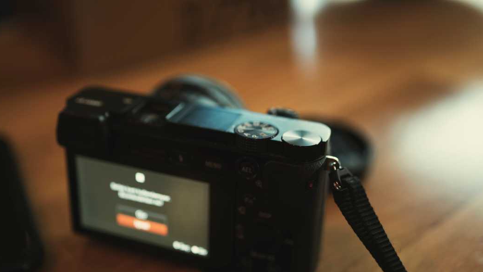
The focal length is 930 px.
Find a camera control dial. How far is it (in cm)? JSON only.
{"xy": [254, 135], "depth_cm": 36.8}
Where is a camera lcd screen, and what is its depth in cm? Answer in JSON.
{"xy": [144, 205], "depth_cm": 39.7}
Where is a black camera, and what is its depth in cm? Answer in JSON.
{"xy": [197, 176], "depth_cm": 38.1}
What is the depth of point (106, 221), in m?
0.410
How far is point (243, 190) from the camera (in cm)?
37.9
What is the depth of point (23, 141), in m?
0.509
